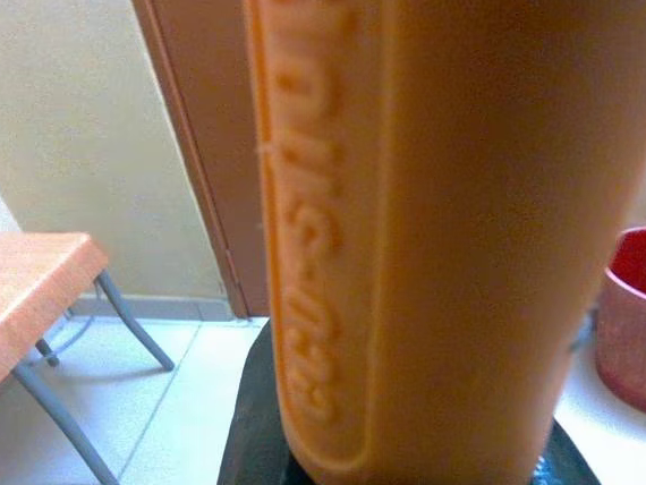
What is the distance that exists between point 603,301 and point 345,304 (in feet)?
3.109

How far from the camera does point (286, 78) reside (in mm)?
50

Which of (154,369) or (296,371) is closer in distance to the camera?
(296,371)

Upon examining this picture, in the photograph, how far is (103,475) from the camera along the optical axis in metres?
0.873

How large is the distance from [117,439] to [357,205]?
1.127 metres

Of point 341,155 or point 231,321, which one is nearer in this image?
point 341,155

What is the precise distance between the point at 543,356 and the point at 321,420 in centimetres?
3.2

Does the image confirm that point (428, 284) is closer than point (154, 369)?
Yes

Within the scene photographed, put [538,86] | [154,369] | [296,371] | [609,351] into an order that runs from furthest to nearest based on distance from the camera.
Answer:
[154,369] > [609,351] > [296,371] > [538,86]

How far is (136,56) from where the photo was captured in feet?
2.816

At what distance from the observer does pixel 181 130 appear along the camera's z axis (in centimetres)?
93.5

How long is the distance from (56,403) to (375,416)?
0.904m

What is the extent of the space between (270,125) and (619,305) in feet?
3.023

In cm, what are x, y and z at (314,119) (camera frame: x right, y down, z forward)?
(-0.1, -1.3, 4.9)

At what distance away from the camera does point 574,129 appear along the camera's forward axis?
42mm

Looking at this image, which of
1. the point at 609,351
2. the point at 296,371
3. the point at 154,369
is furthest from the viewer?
the point at 154,369

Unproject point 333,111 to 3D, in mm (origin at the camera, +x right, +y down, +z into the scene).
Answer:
(1, -14, 48)

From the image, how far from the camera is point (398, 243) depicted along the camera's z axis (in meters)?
0.050

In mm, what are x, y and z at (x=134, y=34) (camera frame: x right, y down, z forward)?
(-352, -388, 835)

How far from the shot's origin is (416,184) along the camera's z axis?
46 millimetres

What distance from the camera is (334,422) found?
0.065m

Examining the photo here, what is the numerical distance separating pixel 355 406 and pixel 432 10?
1.93 inches

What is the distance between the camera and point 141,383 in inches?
43.19
